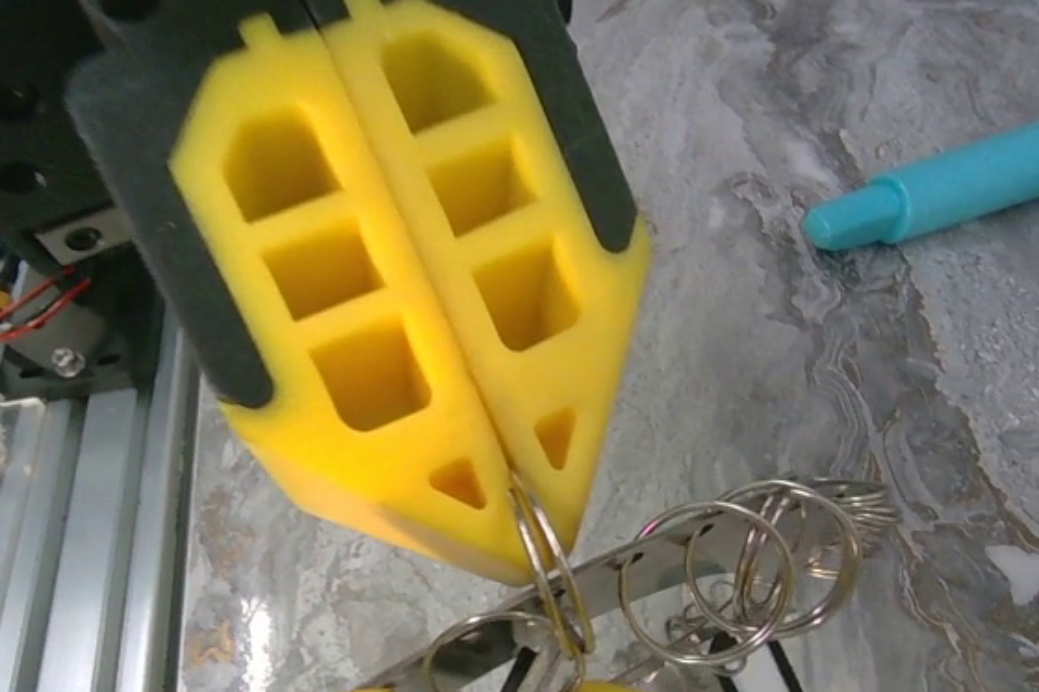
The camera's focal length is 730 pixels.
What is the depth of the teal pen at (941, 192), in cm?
31.9
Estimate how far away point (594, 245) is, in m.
0.082
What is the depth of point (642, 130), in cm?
39.5
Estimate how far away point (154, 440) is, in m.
0.307
